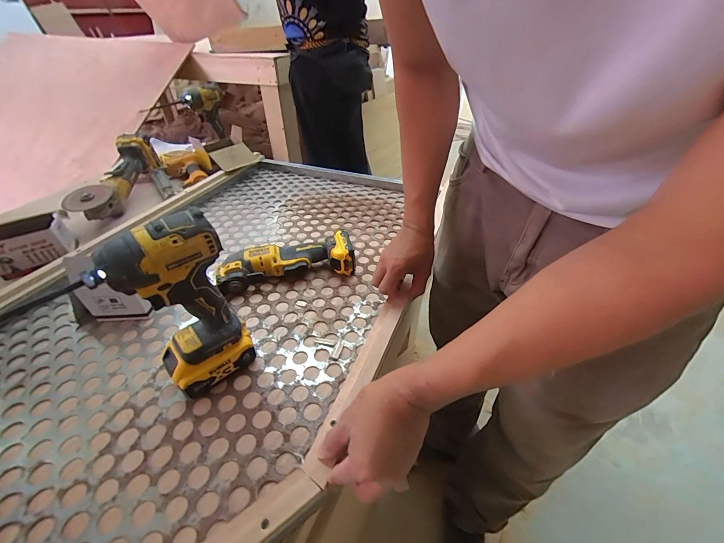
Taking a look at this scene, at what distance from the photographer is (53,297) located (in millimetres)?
600

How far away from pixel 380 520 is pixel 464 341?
754 millimetres

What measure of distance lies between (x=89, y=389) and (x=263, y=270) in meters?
0.315

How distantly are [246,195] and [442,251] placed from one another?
637 mm

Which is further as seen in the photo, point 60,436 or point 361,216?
point 361,216

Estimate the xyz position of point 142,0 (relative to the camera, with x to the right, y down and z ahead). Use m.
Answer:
(-1.065, -1.312, 1.515)

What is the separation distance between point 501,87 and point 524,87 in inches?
0.75

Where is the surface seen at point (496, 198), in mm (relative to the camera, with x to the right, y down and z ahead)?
(188, -102, 437)

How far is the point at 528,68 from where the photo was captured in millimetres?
203

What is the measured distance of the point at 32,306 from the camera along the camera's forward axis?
0.586m

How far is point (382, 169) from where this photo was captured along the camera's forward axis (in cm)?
212.6

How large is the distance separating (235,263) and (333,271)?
7.57 inches

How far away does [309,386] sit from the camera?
0.461 metres

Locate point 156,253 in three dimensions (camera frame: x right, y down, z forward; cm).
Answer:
(-21.2, -1.9, 32.4)

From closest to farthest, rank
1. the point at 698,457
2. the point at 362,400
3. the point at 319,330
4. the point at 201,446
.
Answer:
the point at 362,400
the point at 201,446
the point at 319,330
the point at 698,457

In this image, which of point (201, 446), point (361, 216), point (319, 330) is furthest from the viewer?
point (361, 216)

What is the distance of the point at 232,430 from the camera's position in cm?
41.6

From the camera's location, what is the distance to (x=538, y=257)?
404mm

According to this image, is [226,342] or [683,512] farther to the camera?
[683,512]

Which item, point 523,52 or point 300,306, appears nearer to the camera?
point 523,52

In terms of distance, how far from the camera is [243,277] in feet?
1.963

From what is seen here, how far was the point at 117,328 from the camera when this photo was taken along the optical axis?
1.812ft

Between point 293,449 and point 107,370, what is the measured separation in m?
0.331
